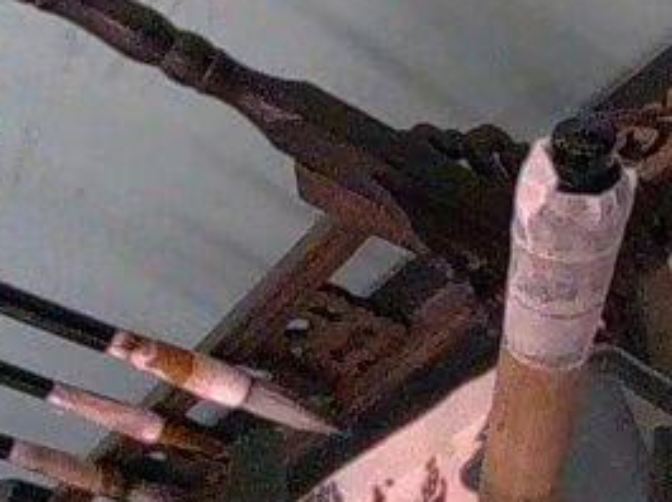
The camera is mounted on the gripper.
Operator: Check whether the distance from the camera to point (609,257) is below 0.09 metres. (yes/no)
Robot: No.
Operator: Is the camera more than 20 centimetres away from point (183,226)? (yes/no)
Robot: Yes.
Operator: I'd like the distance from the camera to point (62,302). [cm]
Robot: 53.4
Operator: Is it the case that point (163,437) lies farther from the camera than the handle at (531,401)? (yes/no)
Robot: Yes.
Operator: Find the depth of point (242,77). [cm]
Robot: 24.1
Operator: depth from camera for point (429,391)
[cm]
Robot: 40.1
